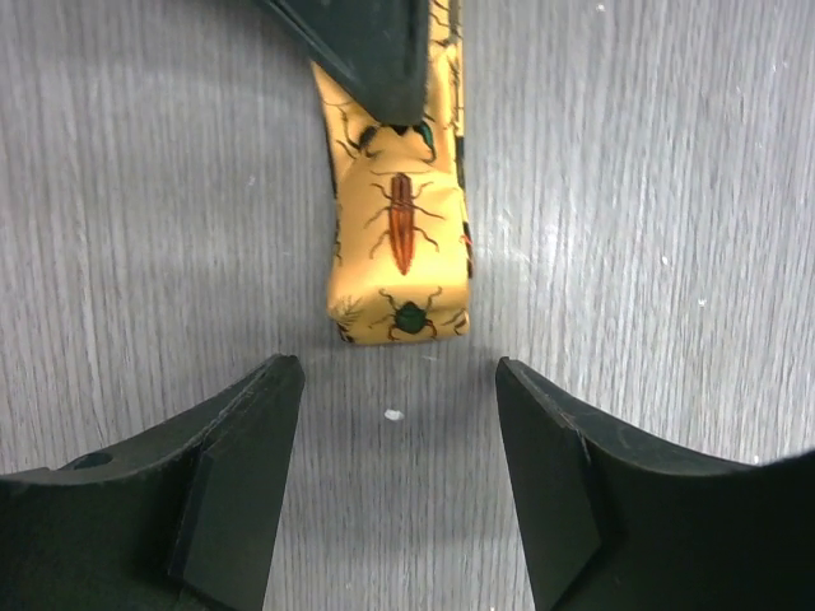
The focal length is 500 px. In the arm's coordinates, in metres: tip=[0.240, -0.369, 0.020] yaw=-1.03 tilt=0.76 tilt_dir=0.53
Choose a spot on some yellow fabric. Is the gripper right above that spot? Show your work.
Yellow fabric: pixel (403, 253)
Going straight down, the gripper lands at: (397, 365)
Gap right in the picture ≈ 0.001 m
Gap up in the picture ≈ 0.034 m
Picture right, in the arm's axes = (cos(yaw), sin(yaw)) = (cos(-1.03), sin(-1.03)) = (0.515, -0.857)
Picture up, in the arm's axes = (-sin(yaw), cos(yaw)) = (0.857, 0.515)
Move = gap right × picture right + gap up × picture up = 0.001 × (0.515, -0.857) + 0.034 × (0.857, 0.515) = (0.030, 0.017) m
Target = tip + move = (0.240, -0.369) + (0.030, 0.017) = (0.270, -0.352) m
Distance to move = √(0.030² + 0.017²) = 0.034 m
Lined up (within 0.02 m)? 0.034 ≥ 0.02, so no
